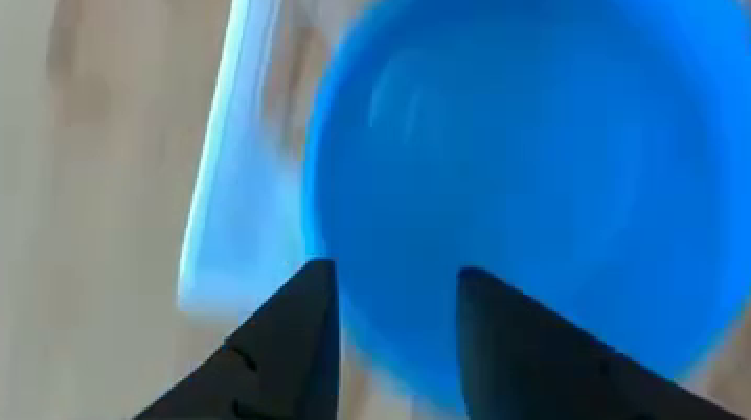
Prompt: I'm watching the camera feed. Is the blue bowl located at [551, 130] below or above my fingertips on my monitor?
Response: above

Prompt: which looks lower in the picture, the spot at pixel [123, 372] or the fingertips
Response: the spot at pixel [123, 372]

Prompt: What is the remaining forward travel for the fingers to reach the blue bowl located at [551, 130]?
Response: ~8.8 centimetres

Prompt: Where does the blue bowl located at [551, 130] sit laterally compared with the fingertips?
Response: 4.8 centimetres right

